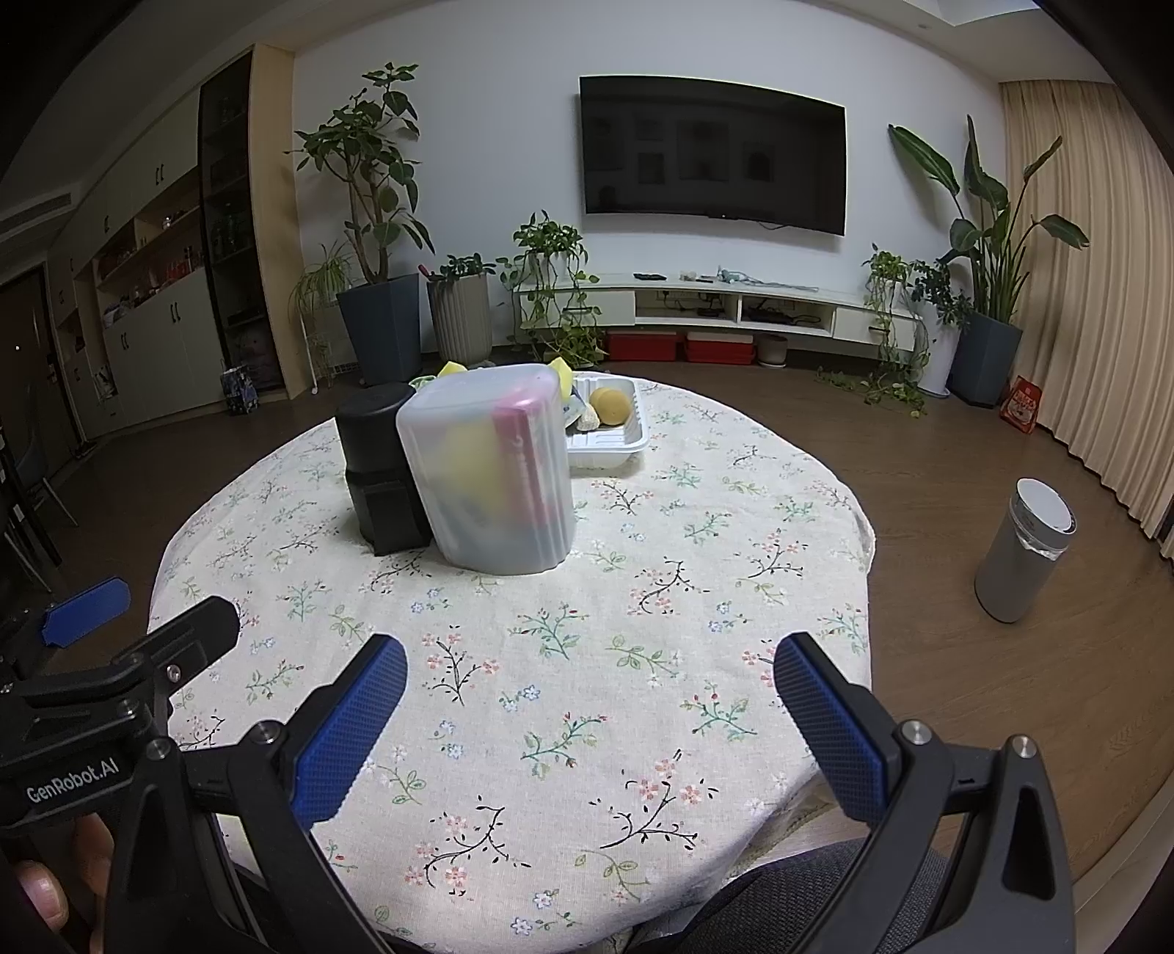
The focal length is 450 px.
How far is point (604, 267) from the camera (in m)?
1.995
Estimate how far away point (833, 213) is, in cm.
166.0
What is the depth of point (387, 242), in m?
1.625
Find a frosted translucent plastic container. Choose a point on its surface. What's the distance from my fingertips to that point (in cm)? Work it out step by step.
Where the fingertips would meet: at (592, 633), depth ≈ 12.9 cm
Frosted translucent plastic container: at (487, 466), depth ≈ 27.1 cm
Ahead = object depth − fingertip depth = 27.1 − 12.9 = 14.2 cm
Right of the fingertips ≈ -6.3 cm
Down from the fingertips ≈ -6.3 cm
Distance = √(ahead² + right² + down²) = √(14.2² + (-6.3)² + (-6.3)²) = 16.8 cm
